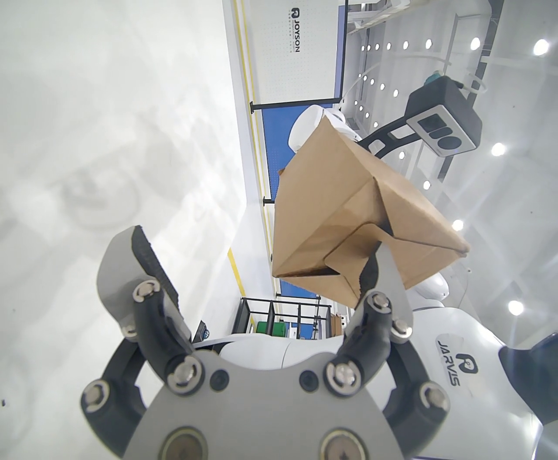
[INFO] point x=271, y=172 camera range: 3.3 m
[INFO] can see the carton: 1
